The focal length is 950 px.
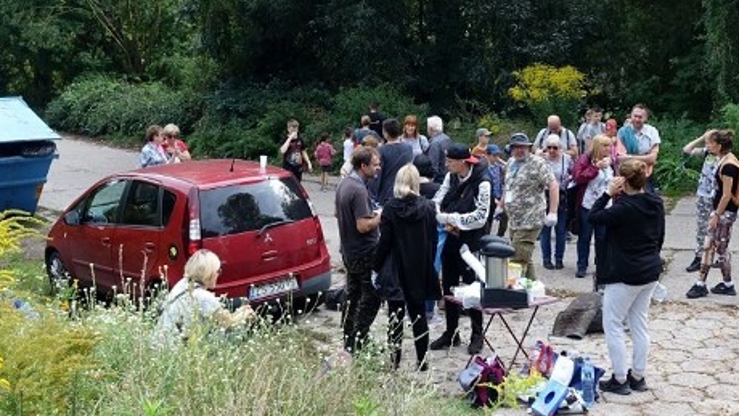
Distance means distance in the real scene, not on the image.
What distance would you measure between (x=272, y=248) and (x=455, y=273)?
178 centimetres

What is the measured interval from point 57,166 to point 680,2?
15.7m

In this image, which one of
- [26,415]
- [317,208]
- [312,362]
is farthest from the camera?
[317,208]

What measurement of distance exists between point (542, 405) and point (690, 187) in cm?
1052

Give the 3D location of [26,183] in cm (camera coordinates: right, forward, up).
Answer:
(-476, 1361, 35)

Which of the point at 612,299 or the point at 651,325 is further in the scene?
the point at 651,325

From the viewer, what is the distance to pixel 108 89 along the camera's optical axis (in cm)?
3092

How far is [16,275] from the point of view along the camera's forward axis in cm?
486

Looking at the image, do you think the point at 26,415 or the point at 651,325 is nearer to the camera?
the point at 26,415

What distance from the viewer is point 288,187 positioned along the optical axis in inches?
380

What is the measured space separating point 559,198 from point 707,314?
2.41m

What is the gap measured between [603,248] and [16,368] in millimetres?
4801

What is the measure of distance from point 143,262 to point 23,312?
16.9 feet

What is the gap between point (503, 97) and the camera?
2222 centimetres

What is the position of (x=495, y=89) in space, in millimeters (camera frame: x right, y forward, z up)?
(3010, 22362, 2832)

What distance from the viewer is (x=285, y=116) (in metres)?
22.2

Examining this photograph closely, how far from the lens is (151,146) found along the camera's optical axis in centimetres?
1323

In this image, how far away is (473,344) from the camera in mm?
8126

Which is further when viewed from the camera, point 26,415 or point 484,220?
point 484,220

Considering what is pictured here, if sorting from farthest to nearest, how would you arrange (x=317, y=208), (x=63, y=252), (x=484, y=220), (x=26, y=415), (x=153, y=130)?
(x=317, y=208), (x=153, y=130), (x=63, y=252), (x=484, y=220), (x=26, y=415)

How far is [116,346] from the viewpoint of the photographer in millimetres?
5493

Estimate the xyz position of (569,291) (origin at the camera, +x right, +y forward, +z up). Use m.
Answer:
(2.24, 10.54, -0.93)

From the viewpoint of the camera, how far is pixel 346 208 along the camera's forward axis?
26.1 feet
